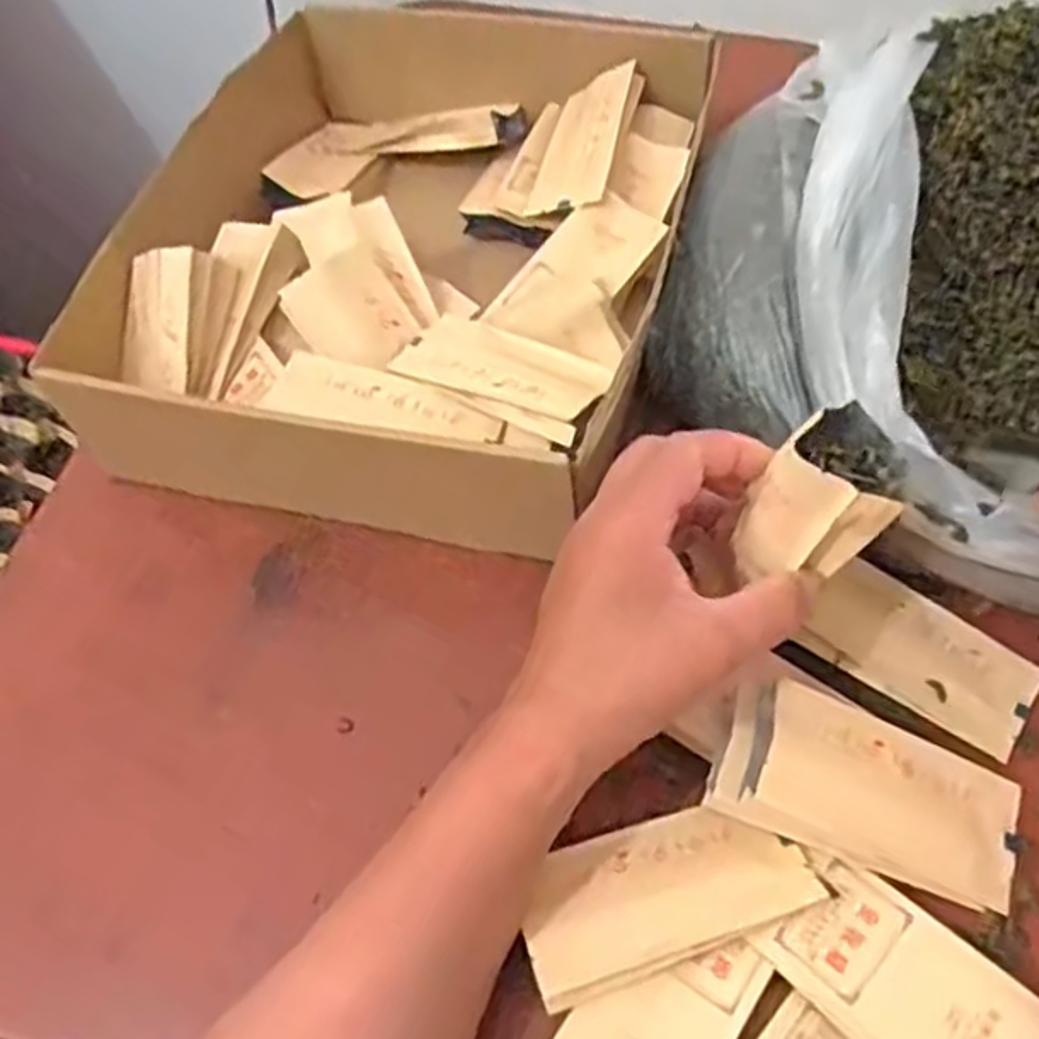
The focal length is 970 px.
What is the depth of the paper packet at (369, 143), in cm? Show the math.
Endpoints: (264, 179), (521, 106)
True size ≈ 16.7 cm
Size in the image = sqrt((521 - 264)^2 + (179 - 106)^2) = 267 px
Depth = focal length * true size / size in the image = 970 * 16.7 / 267 = 60.7 cm
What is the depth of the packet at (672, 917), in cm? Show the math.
Endpoints: (530, 960), (797, 847)
True size ≈ 10.9 cm
Size in the image = sqrt((797 - 530)^2 + (960 - 847)^2) = 290 px
Depth = focal length * true size / size in the image = 970 * 10.9 / 290 = 36.5 cm
